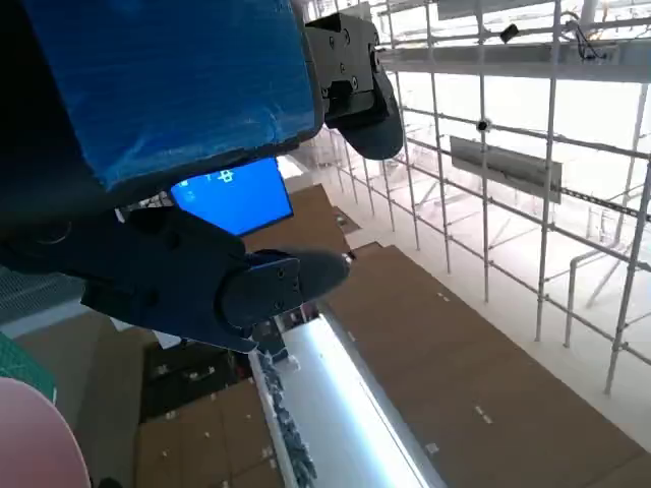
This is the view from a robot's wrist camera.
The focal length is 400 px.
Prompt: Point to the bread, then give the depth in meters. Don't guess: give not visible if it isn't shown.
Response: not visible

Prompt: How far does the camera sit from the pink bowl? Don't guess: give not visible if it isn't shown.
Response: 0.33 meters

Prompt: Which of point (648, 241) and point (50, 449) is at the greater distance from the camera?
Response: Point (648, 241)

Prompt: How far back from the lens is point (25, 292)?
Response: 1.30 meters

